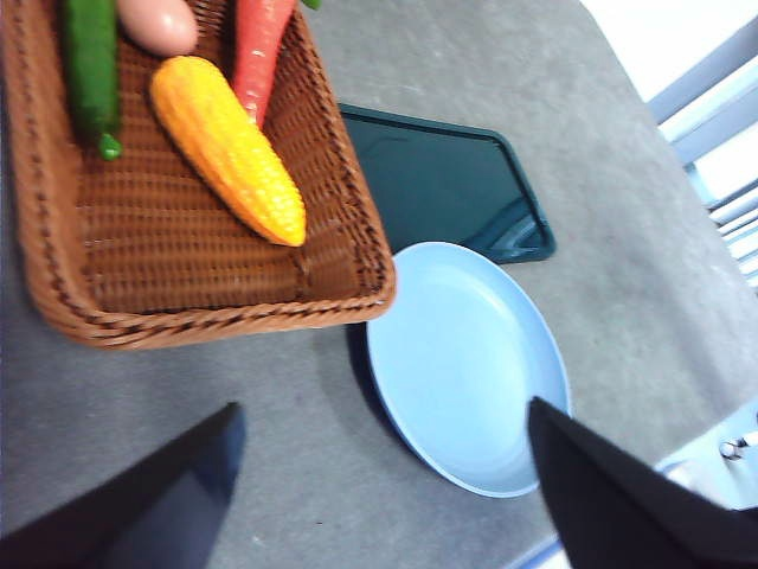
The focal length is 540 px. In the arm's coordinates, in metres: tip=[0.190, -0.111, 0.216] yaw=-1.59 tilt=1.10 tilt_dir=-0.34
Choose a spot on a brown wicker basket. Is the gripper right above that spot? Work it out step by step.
Brown wicker basket: at (140, 261)
Spot straight below the gripper: (172, 564)
Offset right in the picture: about -0.058 m
Offset up in the picture: about 0.147 m
Picture right, in the arm's axes = (cos(yaw), sin(yaw)) = (cos(-1.59), sin(-1.59)) = (-0.019, -1.000)
Picture up, in the arm's axes = (-sin(yaw), cos(yaw)) = (1.000, -0.019)
Move = offset right * picture right + offset up * picture up = -0.058 * (-0.019, -1.000) + 0.147 * (1.000, -0.019) = (0.148, 0.055) m
Goal = tip + move = (0.190, -0.111) + (0.148, 0.055) = (0.338, -0.056) m
Distance to move = sqrt(0.148^2 + 0.055^2) = 0.158 m
Lined up (within 0.02 m)? 0.158 >= 0.02, so no
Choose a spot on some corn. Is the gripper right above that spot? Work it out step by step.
Corn: at (227, 148)
Spot straight below the gripper: (172, 564)
Offset right in the picture: about -0.033 m (measured parallel to the ground, though from here the point appears right of the landing spot)
Offset up in the picture: about 0.213 m
Picture right, in the arm's axes = (cos(yaw), sin(yaw)) = (cos(-1.59), sin(-1.59)) = (-0.019, -1.000)
Picture up, in the arm's axes = (-sin(yaw), cos(yaw)) = (1.000, -0.019)
Move = offset right * picture right + offset up * picture up = -0.033 * (-0.019, -1.000) + 0.213 * (1.000, -0.019) = (0.214, 0.029) m
Goal = tip + move = (0.190, -0.111) + (0.214, 0.029) = (0.404, -0.082) m
Distance to move = sqrt(0.214^2 + 0.029^2) = 0.216 m
Lined up (within 0.02 m)? 0.216 >= 0.02, so no
